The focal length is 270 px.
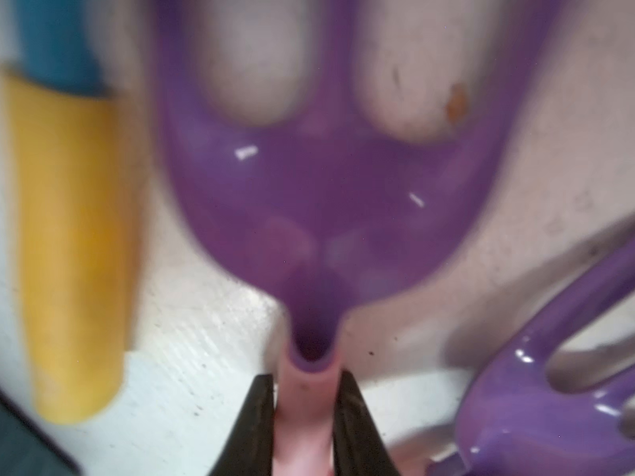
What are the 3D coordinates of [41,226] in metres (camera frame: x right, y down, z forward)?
(-0.064, -0.002, 0.060)

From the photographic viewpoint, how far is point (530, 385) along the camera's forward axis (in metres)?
0.078

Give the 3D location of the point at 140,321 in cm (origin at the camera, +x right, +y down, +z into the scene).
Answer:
(-6.6, 2.9, 9.7)

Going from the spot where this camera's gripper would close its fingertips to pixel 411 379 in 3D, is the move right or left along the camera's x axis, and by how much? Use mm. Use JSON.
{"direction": "right", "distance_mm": 34}

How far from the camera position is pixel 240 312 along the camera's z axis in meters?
0.089

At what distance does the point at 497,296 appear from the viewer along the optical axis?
0.074 metres

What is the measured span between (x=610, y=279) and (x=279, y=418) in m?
0.090

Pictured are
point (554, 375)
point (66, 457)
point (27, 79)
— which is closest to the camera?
point (27, 79)

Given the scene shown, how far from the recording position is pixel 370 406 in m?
0.102

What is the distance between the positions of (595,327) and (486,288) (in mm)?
28

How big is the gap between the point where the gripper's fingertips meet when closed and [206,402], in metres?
0.054

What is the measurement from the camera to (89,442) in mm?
151

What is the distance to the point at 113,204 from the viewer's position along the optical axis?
0.065 metres

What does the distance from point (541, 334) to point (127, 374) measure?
15.2 cm

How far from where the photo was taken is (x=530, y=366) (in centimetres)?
7.5

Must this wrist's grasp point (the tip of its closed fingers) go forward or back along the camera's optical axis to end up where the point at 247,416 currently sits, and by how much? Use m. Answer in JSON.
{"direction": "back", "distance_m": 0.023}

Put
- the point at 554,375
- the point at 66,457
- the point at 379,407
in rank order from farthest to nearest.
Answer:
the point at 66,457, the point at 379,407, the point at 554,375

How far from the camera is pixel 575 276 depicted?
0.068 metres

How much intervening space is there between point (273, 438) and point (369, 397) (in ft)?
0.123

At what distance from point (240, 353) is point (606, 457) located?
114 mm

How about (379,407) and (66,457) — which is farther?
(66,457)

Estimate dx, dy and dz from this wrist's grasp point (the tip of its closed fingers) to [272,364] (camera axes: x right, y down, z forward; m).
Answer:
(-0.014, -0.007, 0.003)

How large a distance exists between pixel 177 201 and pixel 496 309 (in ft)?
0.300

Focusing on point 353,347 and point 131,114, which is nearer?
point 131,114

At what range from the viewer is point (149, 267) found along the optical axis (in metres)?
0.084

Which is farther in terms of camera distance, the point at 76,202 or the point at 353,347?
the point at 353,347

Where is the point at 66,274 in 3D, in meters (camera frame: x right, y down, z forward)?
(-0.064, 0.009, 0.066)
